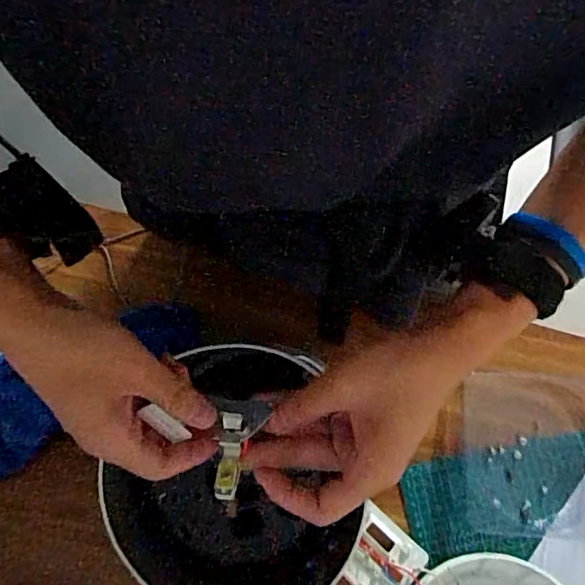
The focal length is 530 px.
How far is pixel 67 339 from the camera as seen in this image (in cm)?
31.5

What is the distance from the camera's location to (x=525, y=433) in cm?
61.3

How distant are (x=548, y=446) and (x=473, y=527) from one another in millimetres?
129

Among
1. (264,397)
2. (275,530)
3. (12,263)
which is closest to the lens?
(12,263)

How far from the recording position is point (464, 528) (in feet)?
1.884

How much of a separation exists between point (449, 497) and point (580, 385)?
20.8 cm

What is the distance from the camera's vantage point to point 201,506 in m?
0.436

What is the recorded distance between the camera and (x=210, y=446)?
1.140 feet

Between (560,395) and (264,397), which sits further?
(560,395)

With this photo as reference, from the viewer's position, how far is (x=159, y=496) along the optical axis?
432 millimetres

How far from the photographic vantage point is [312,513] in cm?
32.0

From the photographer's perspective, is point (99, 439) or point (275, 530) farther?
point (275, 530)

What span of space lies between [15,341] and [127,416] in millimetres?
77

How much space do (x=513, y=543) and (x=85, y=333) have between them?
1.671ft

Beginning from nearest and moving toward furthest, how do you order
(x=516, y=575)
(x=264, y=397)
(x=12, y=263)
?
(x=12, y=263) < (x=264, y=397) < (x=516, y=575)

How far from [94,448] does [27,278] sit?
0.354ft

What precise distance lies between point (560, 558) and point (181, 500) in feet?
1.395

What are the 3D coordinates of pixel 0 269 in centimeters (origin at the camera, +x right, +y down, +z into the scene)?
(-16.6, -1.3, 30.2)

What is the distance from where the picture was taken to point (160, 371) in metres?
0.329

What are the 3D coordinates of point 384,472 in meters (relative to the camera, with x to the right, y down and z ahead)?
(0.055, 0.108, 0.318)

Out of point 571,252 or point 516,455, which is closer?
point 571,252

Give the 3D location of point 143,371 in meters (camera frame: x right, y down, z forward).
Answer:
(-0.092, 0.048, 0.325)

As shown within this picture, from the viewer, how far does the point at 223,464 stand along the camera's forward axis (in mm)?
343
